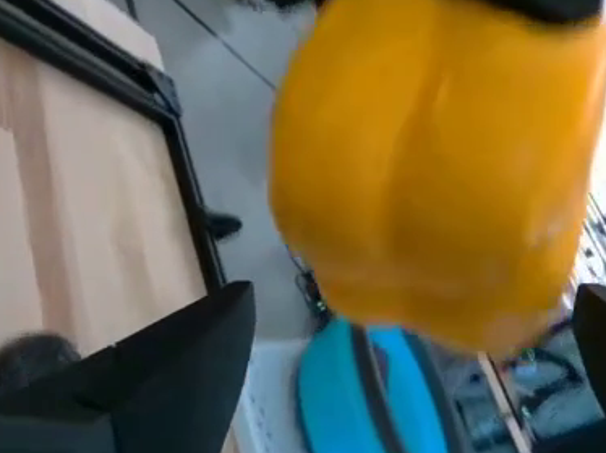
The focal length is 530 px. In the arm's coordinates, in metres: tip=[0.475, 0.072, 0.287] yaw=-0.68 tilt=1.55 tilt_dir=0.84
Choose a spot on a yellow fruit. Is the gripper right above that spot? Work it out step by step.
Yellow fruit: at (439, 164)
Going straight down, the gripper lands at: (419, 305)
Offset right in the image ≈ -0.025 m, after correcting for the viewing angle (in raw pixels, the point is right of the landing spot)
Offset up in the image ≈ -0.001 m
Image right, in the arm's axes = (cos(yaw), sin(yaw)) = (cos(-0.68), sin(-0.68)) = (0.778, -0.629)
Image up, in the arm's axes = (-sin(yaw), cos(yaw)) = (0.629, 0.778)
Move = offset right × image right + offset up × image up = -0.025 × (0.778, -0.629) + (-0.001) × (0.629, 0.778) = (-0.020, 0.015) m
Target = tip + move = (0.475, 0.072) + (-0.020, 0.015) = (0.455, 0.087) m
Distance to move = √((-0.020)² + 0.015²) = 0.025 m
Lined up (within 0.02 m)? 0.025 ≥ 0.02, so no
